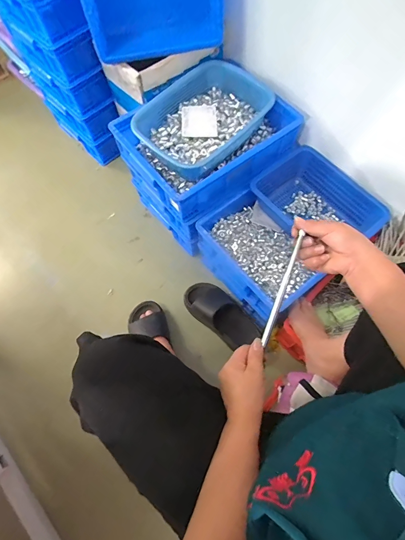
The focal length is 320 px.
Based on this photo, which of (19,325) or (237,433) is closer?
(237,433)

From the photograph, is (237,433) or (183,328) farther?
(183,328)

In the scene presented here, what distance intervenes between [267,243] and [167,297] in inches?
13.07

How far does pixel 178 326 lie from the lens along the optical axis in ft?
3.017

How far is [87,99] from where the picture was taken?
964 millimetres

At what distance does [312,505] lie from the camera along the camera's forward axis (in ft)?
0.678

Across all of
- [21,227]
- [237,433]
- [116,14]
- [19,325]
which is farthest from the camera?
[21,227]

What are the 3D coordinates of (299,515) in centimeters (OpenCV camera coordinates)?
(6.2, 15.7, 20.5)

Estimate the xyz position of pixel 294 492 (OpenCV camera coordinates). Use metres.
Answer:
(0.066, 0.160, 0.232)

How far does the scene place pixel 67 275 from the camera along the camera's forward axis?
1.016m

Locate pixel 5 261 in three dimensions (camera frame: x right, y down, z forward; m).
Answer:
(-0.660, -0.029, 1.076)

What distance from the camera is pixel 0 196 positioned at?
114.8cm

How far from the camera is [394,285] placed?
44.5 centimetres

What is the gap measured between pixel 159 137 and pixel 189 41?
0.262m

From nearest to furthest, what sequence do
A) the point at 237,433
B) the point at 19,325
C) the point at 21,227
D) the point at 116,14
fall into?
the point at 237,433 < the point at 116,14 < the point at 19,325 < the point at 21,227

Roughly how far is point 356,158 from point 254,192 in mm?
267

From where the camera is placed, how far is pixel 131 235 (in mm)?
1059

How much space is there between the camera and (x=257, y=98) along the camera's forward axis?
2.892 ft

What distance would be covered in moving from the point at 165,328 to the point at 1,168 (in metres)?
0.903

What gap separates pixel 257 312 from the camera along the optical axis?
828 millimetres

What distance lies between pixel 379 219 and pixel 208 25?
66.5 cm

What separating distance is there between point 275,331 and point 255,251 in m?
0.232

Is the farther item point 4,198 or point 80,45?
point 4,198
